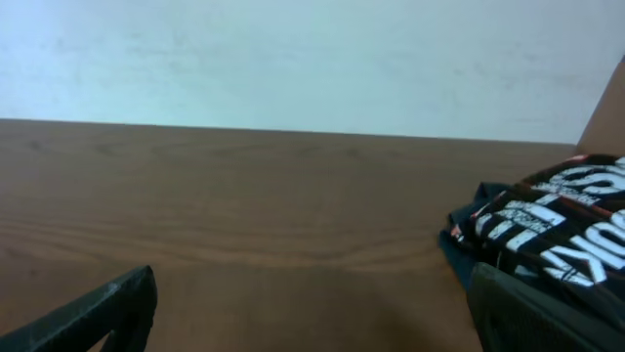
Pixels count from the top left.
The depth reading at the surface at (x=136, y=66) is 57 centimeters.
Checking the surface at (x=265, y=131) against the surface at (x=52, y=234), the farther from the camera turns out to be the surface at (x=265, y=131).
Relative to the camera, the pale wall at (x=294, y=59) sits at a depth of 56 centimeters.
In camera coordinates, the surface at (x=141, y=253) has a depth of 33 centimeters.
